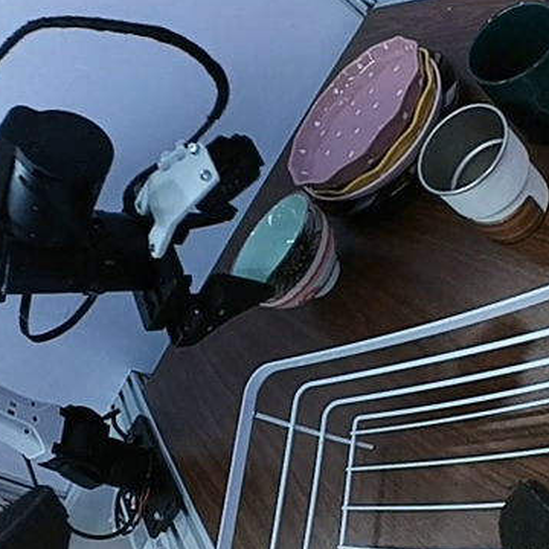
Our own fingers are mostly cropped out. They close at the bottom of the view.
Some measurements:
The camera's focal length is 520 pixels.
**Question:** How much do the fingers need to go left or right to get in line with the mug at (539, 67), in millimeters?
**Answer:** Roughly 183 millimeters to the right for the mug at (539, 67).

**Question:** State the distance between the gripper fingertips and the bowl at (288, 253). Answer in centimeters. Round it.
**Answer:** roughly 38 centimeters

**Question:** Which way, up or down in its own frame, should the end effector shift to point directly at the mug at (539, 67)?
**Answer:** In gripper coordinates, pointing straight at the mug at (539, 67) requires the gripper to move up.

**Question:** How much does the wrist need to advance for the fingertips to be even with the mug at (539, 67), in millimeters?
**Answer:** Something like 281 millimeters.

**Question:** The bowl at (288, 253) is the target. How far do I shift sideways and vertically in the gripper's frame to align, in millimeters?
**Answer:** The alignment correction needed for the bowl at (288, 253) in the gripper's own frame is 8 millimeters to the right and 107 millimeters down.

